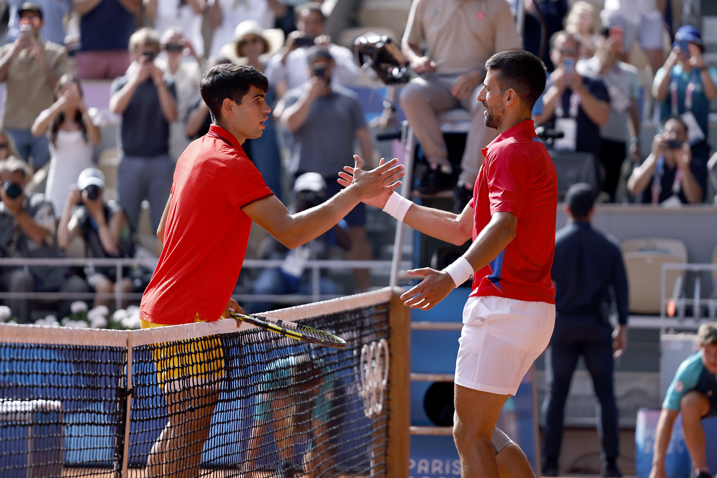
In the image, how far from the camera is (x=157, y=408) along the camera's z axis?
6.23 metres

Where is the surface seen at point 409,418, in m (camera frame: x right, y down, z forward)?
(0.29, 1.04, 10.17)

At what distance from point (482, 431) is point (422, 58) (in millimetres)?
5983

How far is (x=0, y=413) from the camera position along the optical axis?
222 inches

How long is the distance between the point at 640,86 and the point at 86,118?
21.9 ft

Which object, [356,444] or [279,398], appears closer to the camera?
[279,398]

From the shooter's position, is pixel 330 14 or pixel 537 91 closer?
pixel 537 91

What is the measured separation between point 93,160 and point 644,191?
6431 millimetres

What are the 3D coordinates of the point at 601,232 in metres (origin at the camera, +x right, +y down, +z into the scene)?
(2.24, -0.06, 16.14)

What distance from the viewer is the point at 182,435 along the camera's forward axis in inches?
243

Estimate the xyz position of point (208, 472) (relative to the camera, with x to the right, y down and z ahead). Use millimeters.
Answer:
(-566, 884, 6633)

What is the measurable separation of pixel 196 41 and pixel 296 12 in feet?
5.29

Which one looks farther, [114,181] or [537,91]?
[114,181]

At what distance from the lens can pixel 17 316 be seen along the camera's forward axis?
1681 centimetres

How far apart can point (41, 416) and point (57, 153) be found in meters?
12.2

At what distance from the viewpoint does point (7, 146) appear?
18.2 meters

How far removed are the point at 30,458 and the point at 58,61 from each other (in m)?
15.2

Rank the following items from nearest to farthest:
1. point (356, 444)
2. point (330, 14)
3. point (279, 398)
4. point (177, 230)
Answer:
point (177, 230) → point (279, 398) → point (356, 444) → point (330, 14)

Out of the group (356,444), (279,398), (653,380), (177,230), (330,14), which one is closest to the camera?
(177,230)

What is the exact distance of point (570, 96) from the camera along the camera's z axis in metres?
17.6

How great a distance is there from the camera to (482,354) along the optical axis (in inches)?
252

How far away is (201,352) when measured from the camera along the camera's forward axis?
252 inches

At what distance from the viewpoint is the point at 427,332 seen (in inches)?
448
